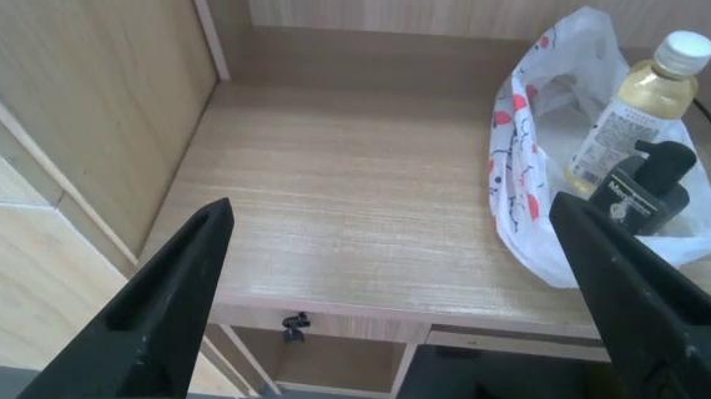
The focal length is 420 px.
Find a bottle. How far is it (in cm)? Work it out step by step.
Location: (655, 95)
Opposite edges: (615, 96), (664, 129)
Span in the image = √((664 - 615)² + (129 - 96)²) = 59 px
Actual span ≈ 5.1 cm
Depth = focal length × actual span / span in the image = 420 × 5.1 / 59 = 36.3 cm
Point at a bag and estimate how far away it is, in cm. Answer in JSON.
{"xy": [560, 86], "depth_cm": 54.3}
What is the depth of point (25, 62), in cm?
27.8
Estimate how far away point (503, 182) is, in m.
0.423
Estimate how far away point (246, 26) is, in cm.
61.5
